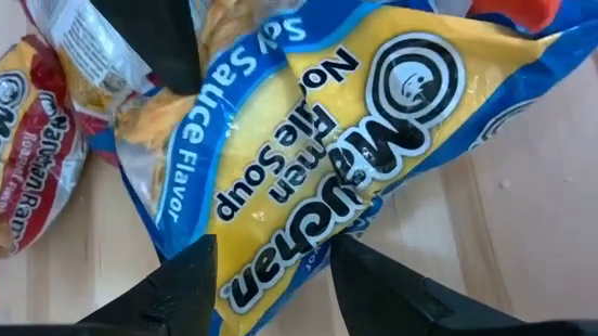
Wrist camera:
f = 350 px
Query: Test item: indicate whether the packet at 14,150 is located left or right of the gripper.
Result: Confirmed: left.
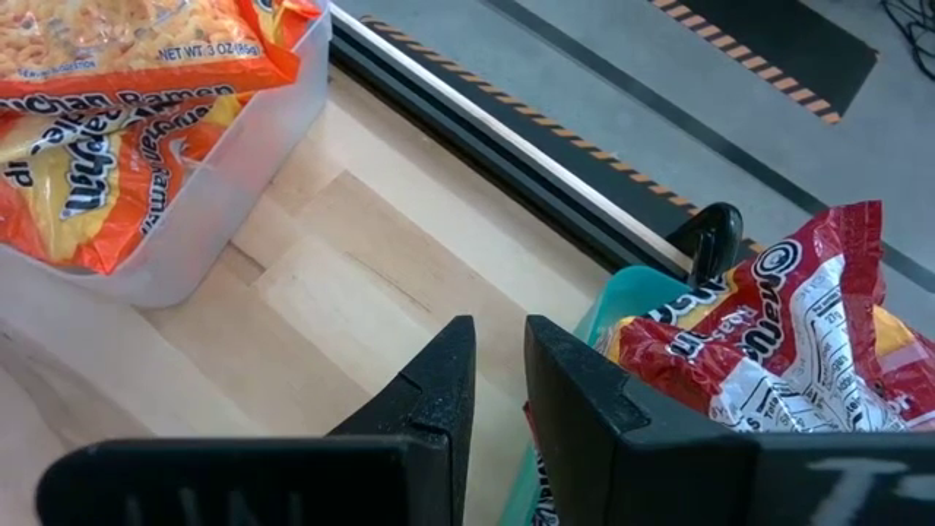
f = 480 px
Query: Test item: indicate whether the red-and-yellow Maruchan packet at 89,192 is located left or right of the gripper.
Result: Confirmed: left.
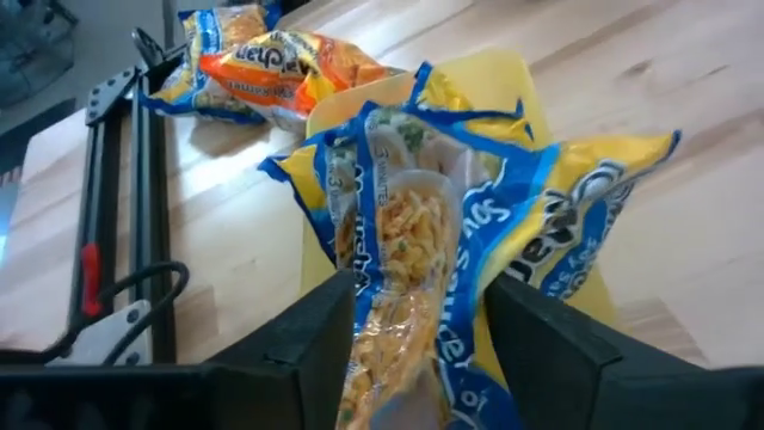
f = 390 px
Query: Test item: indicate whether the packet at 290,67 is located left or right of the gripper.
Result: Confirmed: left.
